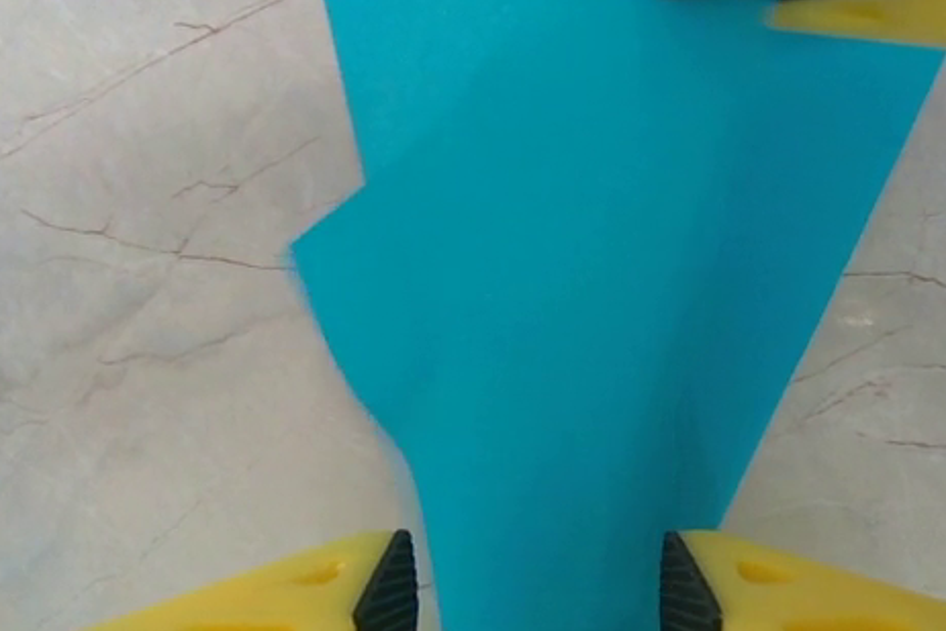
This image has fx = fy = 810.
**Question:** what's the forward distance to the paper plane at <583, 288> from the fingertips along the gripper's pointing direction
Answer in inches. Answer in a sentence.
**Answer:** Along the tool axis, the paper plane at <583, 288> sits beyond the tool tip by 1.6in.

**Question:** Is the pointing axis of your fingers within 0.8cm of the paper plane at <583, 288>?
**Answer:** no

